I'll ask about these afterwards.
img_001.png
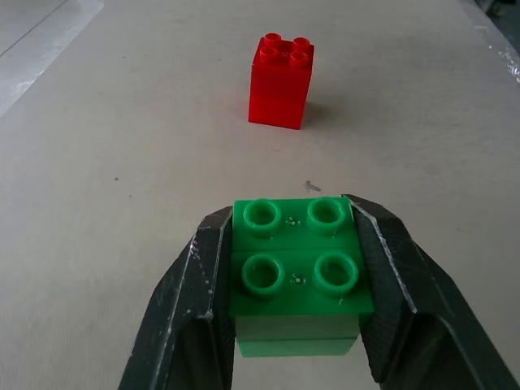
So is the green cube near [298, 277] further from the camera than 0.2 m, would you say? no
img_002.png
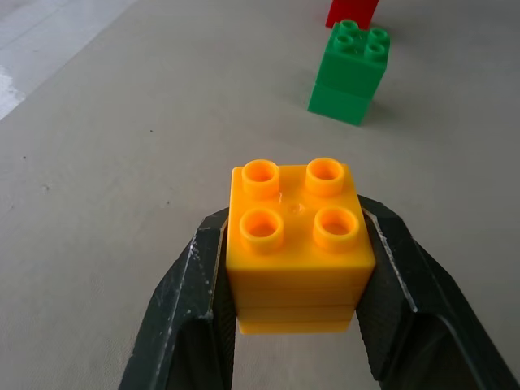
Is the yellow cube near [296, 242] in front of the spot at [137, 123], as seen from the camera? yes
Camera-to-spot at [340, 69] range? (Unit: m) 0.160
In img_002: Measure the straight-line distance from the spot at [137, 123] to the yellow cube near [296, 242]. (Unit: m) 0.112
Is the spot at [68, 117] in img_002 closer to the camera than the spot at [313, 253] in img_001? no
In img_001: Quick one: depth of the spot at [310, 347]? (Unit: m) 0.086
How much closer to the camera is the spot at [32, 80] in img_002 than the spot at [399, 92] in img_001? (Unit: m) 0.046
